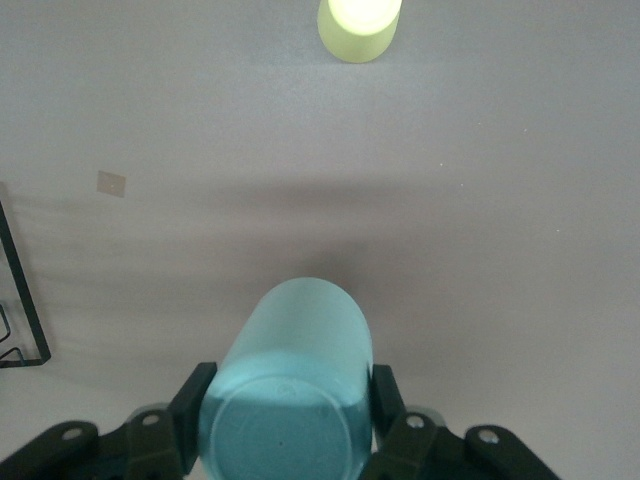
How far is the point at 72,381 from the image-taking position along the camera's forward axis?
1.613 feet

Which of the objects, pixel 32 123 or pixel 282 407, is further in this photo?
pixel 32 123

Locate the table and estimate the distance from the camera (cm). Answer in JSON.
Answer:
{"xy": [440, 270], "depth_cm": 44.3}

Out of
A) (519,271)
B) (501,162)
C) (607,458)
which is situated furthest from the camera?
(607,458)

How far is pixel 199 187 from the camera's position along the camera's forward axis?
416 millimetres

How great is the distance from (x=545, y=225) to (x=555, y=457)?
335 millimetres

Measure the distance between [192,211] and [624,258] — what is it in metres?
0.490

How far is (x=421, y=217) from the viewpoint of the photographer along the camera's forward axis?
425 mm

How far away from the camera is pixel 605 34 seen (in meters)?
0.369

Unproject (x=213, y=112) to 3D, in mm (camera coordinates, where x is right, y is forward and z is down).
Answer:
(-111, 393, -132)

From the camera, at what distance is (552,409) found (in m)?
0.500

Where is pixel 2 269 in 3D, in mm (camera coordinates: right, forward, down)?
(-372, 445, 32)

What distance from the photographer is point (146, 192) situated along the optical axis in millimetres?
418

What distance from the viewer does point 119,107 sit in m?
0.392

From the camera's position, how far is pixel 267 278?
44.7cm

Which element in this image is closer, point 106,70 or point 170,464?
point 170,464

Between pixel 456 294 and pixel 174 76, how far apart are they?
385 millimetres

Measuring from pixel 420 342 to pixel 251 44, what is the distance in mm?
380
